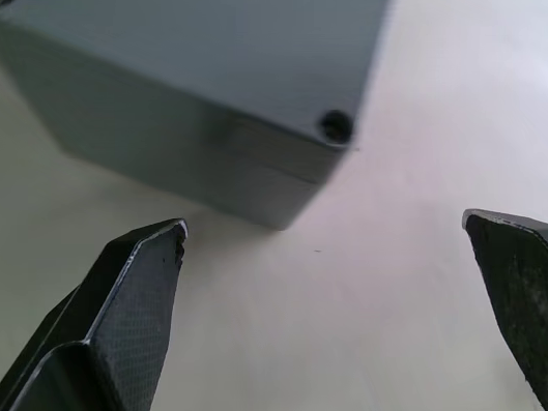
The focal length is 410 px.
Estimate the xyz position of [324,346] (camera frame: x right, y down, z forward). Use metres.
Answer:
(0.015, 0.041, 0.116)

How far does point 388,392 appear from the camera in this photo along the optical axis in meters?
0.113

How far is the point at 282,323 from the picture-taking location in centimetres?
11.5

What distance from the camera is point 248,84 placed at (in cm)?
7.3

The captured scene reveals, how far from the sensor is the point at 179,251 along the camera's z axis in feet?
0.352

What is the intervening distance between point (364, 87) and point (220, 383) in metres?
0.079

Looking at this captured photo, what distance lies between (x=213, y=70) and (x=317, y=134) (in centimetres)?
2.1

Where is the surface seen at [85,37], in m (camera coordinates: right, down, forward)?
(-0.031, -0.028, 0.069)

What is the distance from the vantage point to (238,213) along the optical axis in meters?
0.122

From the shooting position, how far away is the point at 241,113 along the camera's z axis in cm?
7.1

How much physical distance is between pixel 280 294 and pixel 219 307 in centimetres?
1.8

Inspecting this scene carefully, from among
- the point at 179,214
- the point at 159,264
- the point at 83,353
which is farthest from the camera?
the point at 179,214

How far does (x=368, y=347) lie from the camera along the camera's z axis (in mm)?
117

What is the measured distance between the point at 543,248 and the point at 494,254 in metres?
0.018

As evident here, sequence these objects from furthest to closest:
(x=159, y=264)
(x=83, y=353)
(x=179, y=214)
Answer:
(x=179, y=214), (x=159, y=264), (x=83, y=353)

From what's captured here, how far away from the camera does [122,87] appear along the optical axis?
74mm

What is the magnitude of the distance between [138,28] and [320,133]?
3.7 cm

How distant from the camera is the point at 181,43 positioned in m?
0.072

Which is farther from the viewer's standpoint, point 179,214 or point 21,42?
point 179,214

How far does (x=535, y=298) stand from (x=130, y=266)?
73 mm

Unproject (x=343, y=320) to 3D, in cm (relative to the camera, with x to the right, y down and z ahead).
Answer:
(2.0, 3.4, 11.9)

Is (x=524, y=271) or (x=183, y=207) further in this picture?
(x=183, y=207)

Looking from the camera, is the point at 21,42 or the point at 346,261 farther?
the point at 346,261
